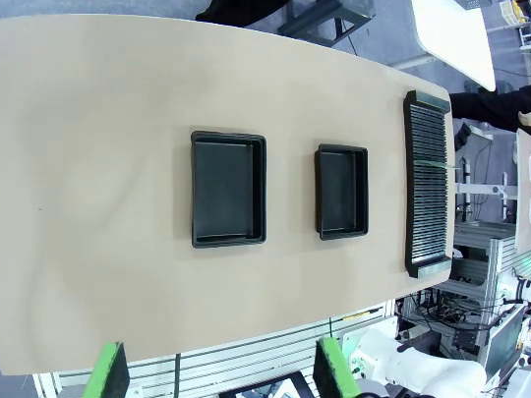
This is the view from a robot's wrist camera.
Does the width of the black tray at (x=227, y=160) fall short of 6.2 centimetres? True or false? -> false
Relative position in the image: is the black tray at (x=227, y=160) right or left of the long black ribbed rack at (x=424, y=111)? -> left
